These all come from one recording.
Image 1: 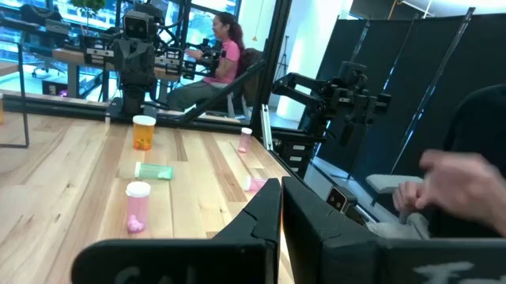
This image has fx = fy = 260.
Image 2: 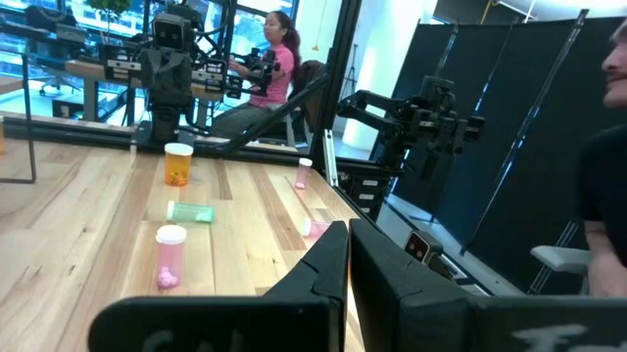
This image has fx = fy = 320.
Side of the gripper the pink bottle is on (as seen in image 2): left
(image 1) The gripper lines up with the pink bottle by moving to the left.
